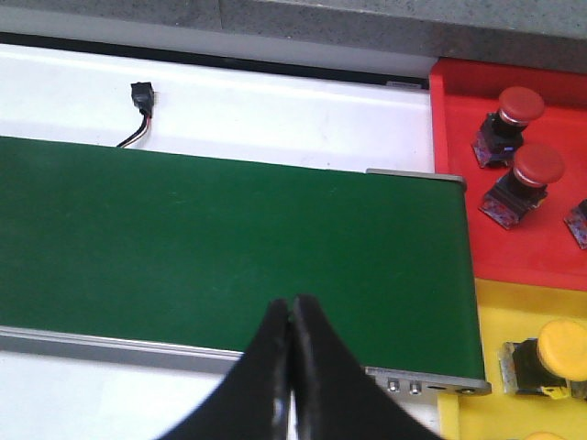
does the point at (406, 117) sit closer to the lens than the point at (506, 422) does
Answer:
Nope.
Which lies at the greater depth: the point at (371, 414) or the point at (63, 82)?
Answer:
The point at (63, 82).
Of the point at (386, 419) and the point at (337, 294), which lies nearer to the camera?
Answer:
The point at (386, 419).
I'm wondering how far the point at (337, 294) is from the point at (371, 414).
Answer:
About 9.5 inches.
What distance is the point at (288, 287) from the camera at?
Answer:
About 12.0 inches.
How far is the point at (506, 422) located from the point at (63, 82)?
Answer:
About 20.5 inches.
